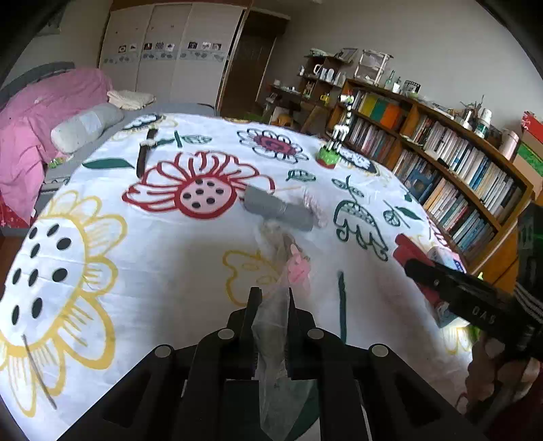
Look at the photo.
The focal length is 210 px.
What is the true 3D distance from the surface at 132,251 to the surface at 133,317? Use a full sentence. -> Between the surface at 132,251 and the surface at 133,317, the distance is 6.5 centimetres.
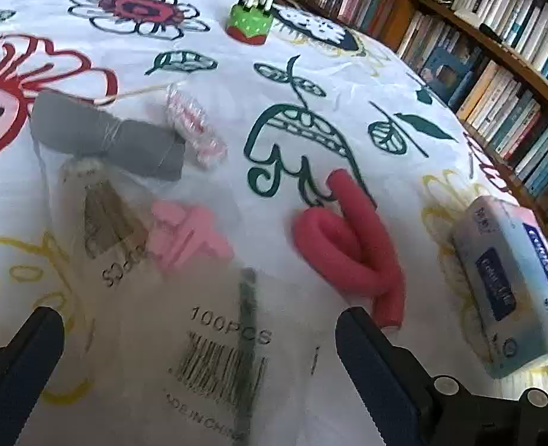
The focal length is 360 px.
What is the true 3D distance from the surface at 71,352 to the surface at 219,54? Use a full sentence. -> Between the surface at 71,352 and the surface at 219,54, the distance is 27.3 centimetres.
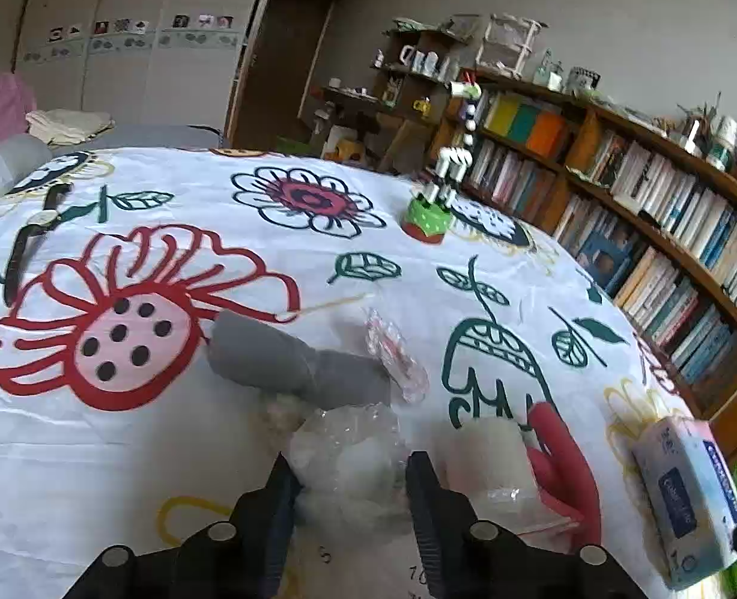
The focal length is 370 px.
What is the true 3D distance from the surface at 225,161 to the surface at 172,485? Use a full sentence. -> Between the surface at 225,161 and the surface at 172,485, the distance is 36.8 centimetres.
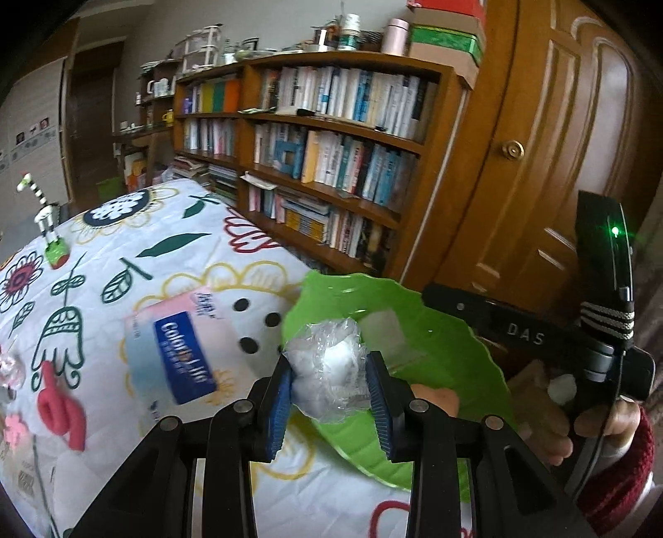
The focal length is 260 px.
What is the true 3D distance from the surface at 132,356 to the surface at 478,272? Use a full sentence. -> Between the surface at 132,356 and the surface at 478,272, the distance is 101.9 centimetres.
